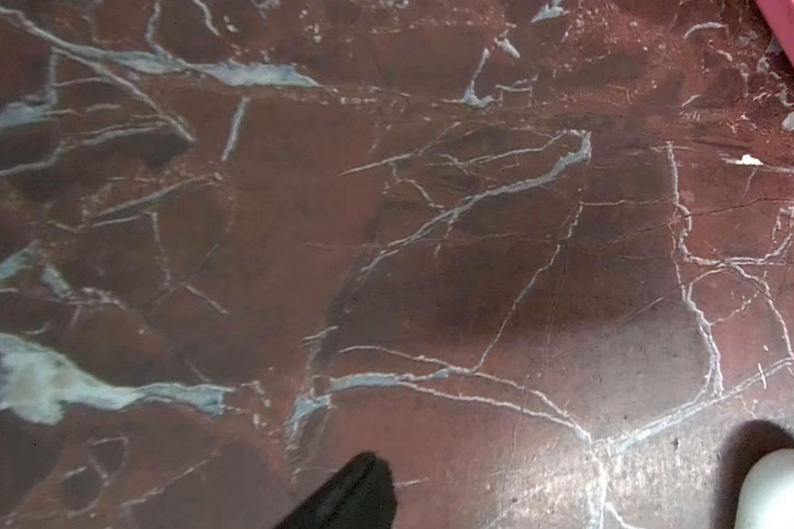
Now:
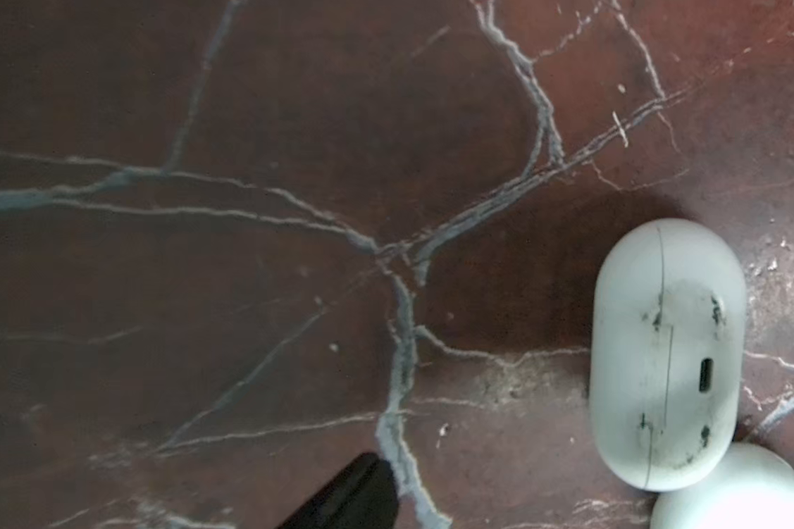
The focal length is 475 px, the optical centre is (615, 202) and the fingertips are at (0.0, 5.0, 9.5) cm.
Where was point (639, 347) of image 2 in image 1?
out of view
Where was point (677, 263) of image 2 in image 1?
out of view
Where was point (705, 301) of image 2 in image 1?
out of view
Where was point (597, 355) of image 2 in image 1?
out of view
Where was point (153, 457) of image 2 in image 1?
out of view
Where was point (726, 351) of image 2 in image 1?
out of view
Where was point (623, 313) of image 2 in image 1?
[768, 523]
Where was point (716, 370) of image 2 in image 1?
out of view
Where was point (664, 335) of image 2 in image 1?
out of view
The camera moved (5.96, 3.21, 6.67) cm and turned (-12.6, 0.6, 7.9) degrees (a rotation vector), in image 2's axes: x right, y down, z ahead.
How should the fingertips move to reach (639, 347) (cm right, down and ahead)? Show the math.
In image 1: out of view, so can't triangulate
Depth ≈ 11.3 cm
Right of the camera ≈ 0.6 cm
Down from the camera ≈ 3.2 cm
From the fingertips = (right, down, depth) - fingertips = (0.6, 3.2, 11.3) - (0.0, 5.0, 9.5) = (0.6, -1.8, 1.8) cm
Between the fingers? no
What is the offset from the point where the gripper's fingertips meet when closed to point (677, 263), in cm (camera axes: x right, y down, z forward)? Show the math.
In image 1: out of view, so can't triangulate
Depth ≈ 11.2 cm
Right of the camera = (x - centre x) × depth / focal length = (677 - 615) × 11.2 / 475 = 1.5 cm
Down from the camera = (y - centre y) × depth / focal length = (263 - 202) × 11.2 / 475 = 1.4 cm
From the fingertips = (right, down, depth) - fingertips = (1.5, 1.4, 11.2) - (0.0, 5.0, 9.5) = (1.5, -3.6, 1.7) cm
Between the fingers? no
